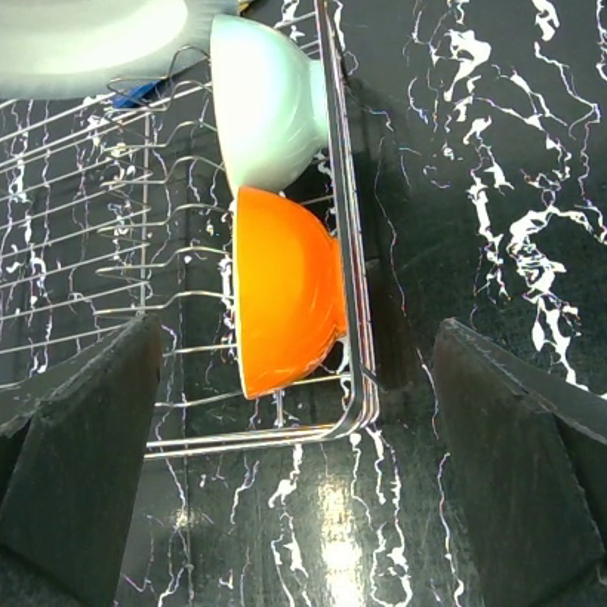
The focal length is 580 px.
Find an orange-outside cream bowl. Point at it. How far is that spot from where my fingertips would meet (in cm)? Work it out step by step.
Where the fingertips would meet: pixel (290, 333), depth ≈ 14.9 cm
Orange-outside cream bowl: pixel (286, 270), depth ≈ 28.4 cm
Forward = object depth - fingertip depth = 28.4 - 14.9 = 13.5 cm
Right of the fingertips ≈ -0.4 cm
Down from the fingertips ≈ -1.3 cm
Total distance = √(forward² + right² + down²) = √(13.5² + (-0.4)² + (-1.3)²) = 13.6 cm
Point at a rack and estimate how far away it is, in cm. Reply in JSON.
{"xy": [89, 221], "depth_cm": 52.3}
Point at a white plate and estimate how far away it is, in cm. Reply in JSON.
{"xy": [65, 8], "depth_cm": 33.6}
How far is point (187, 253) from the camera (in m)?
0.462
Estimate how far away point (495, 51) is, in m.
0.399
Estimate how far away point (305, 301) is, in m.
0.289
